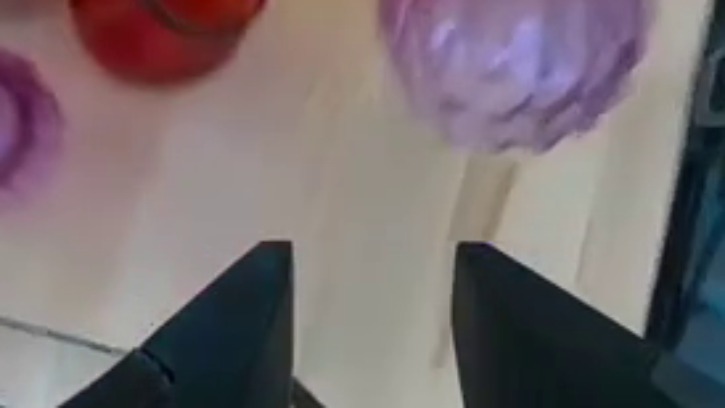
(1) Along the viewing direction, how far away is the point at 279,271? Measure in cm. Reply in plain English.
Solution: Close to 9.6 centimeters.
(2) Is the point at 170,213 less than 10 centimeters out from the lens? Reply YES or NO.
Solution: NO.
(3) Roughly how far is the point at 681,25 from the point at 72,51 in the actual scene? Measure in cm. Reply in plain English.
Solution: That's roughly 35.0 centimeters.
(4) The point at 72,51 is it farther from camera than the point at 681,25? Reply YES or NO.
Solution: NO.
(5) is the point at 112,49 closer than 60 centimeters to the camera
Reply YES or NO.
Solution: YES.
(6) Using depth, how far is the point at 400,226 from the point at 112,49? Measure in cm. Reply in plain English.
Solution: My estimate is 19.0 centimeters.
